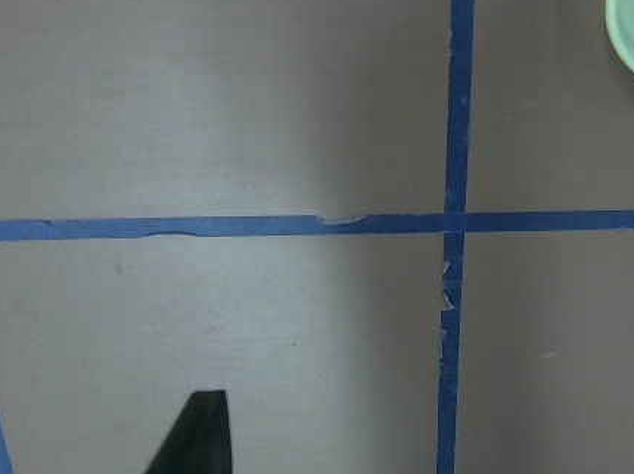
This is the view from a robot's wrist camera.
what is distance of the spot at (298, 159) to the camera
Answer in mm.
It's roughly 314 millimetres from the lens.

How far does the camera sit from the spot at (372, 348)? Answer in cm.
Looks like 35 centimetres.

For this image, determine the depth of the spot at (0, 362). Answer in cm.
The depth is 36 centimetres.

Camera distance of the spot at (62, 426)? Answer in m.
I'd say 0.38 metres.

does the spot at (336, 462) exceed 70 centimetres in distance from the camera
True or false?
False.

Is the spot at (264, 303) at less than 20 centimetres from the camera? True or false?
False.

